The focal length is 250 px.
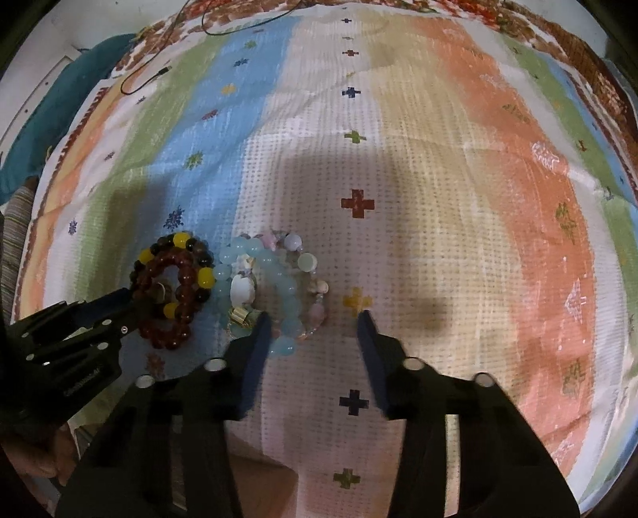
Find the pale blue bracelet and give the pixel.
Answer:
(279, 279)

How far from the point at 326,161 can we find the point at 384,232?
6.3cm

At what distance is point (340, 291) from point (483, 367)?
0.332ft

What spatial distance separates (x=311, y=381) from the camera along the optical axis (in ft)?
0.40

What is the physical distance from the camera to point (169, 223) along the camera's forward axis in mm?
168

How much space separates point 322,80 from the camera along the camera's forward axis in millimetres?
195

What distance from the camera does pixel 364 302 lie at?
0.426 ft

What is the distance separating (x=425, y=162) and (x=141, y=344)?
9.77 inches

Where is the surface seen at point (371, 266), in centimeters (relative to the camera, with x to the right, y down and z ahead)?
(2.9, 0.3, 13.4)

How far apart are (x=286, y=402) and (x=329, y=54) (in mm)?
337

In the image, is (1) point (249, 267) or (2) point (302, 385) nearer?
(2) point (302, 385)

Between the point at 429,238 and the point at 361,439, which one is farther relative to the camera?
the point at 429,238

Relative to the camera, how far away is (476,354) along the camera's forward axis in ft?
0.38

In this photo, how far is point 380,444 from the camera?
10.7cm

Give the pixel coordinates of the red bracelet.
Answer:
(183, 275)

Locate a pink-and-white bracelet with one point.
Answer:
(315, 287)

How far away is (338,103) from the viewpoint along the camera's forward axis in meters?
0.17

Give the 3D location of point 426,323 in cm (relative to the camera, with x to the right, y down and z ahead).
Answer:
(6.0, 3.5, 12.3)

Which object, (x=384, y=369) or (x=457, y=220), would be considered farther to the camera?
(x=457, y=220)

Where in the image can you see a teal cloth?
[79, 79]

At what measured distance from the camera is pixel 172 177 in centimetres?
18.1
